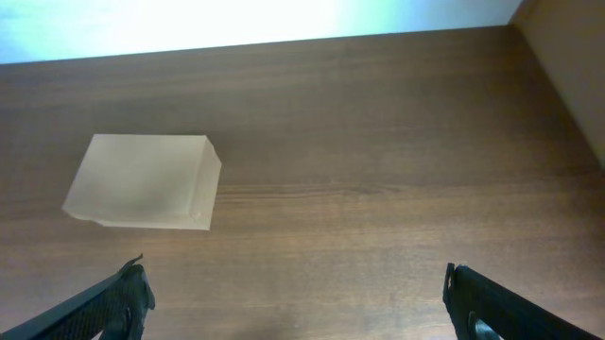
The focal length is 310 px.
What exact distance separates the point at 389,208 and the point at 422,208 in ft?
0.183

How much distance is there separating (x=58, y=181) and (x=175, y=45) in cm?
40.1

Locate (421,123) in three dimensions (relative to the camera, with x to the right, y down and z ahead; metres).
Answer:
(0.247, -0.093, 0.623)

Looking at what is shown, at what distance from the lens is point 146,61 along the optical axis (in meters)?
0.746

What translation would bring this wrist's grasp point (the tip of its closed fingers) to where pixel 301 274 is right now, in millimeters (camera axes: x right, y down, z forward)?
(2, 134, 396)

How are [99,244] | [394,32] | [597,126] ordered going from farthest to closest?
[394,32]
[597,126]
[99,244]

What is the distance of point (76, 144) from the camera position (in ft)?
2.080

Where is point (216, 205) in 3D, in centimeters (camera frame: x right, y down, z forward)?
(-15.1, 6.6, 55.5)

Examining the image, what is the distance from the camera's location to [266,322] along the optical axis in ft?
1.510

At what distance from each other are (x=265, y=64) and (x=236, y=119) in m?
0.169

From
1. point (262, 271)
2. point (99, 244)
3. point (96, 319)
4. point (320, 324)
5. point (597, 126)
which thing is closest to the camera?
point (96, 319)

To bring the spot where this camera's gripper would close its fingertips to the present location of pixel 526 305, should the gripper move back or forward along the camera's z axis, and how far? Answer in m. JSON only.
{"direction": "back", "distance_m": 0.027}

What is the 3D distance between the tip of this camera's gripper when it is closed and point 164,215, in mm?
400

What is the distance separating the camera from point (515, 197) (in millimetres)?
539

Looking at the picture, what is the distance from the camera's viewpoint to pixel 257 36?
0.743 m

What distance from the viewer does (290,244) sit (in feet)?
1.692

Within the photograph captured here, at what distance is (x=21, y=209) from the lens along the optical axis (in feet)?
1.859

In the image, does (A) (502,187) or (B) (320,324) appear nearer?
(B) (320,324)

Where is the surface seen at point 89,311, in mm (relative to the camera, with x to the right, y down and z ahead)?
(-48, 33, 70)

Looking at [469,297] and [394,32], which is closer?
[469,297]

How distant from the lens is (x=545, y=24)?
2.200 feet

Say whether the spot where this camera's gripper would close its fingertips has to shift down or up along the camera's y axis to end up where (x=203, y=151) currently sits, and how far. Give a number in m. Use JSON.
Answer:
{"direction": "up", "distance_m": 0.063}

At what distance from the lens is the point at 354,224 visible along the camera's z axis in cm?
52.7

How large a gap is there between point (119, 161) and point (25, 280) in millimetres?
260

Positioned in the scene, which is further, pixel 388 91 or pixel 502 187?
pixel 388 91

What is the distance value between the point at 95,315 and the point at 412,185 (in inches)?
21.59

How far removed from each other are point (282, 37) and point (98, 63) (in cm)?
45.7
